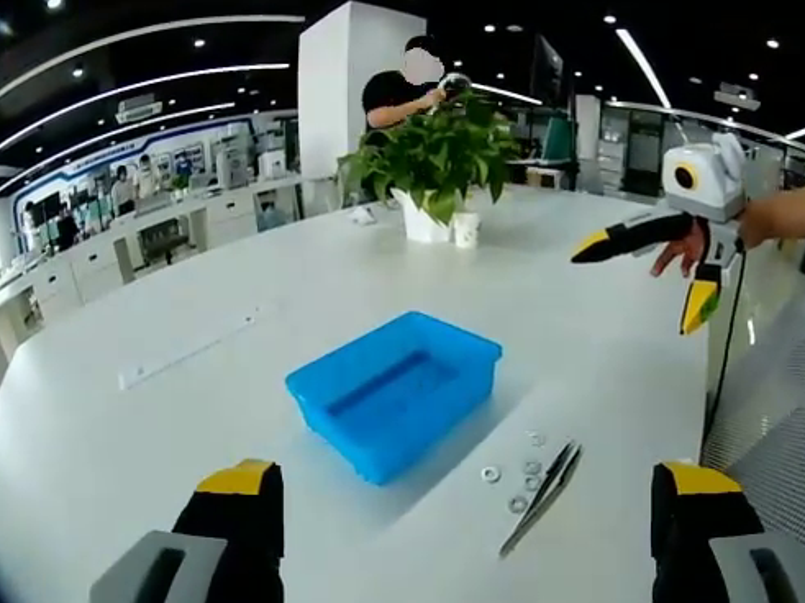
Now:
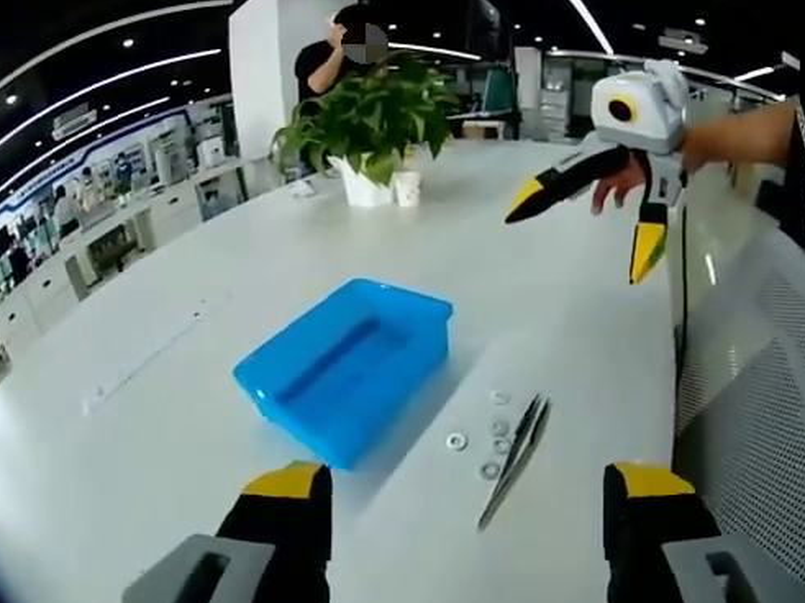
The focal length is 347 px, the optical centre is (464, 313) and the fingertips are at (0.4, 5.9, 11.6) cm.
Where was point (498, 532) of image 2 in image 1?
[520, 559]
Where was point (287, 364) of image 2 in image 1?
[339, 381]
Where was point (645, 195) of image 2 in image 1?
[702, 257]
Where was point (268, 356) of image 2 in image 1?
[321, 370]
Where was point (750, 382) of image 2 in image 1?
[771, 445]
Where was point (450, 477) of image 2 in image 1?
[480, 506]
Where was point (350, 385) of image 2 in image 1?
[395, 409]
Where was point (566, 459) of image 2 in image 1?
[592, 499]
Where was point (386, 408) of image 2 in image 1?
[427, 435]
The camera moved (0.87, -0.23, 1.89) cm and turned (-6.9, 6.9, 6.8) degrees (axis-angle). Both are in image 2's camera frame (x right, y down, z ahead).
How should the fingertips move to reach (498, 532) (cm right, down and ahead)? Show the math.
In image 1: (520, 559)
Lens distortion: too large to triangulate
Estimated depth ~ 18.6 cm
Right of the camera ~ 2.1 cm
Down from the camera ~ 13.8 cm
From the fingertips = (right, down, depth) - fingertips = (2.1, 13.8, 18.6) - (0.4, 5.9, 11.6) = (1.7, 7.9, 7.0) cm
Between the fingers? no
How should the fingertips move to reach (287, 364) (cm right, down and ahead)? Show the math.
In image 1: (339, 381)
Lens distortion: too large to triangulate
Estimated depth ~ 28.3 cm
Right of the camera ~ -16.0 cm
Down from the camera ~ 4.7 cm
From the fingertips = (right, down, depth) - fingertips = (-16.0, 4.7, 28.3) - (0.4, 5.9, 11.6) = (-16.4, -1.2, 16.7) cm
Between the fingers? no
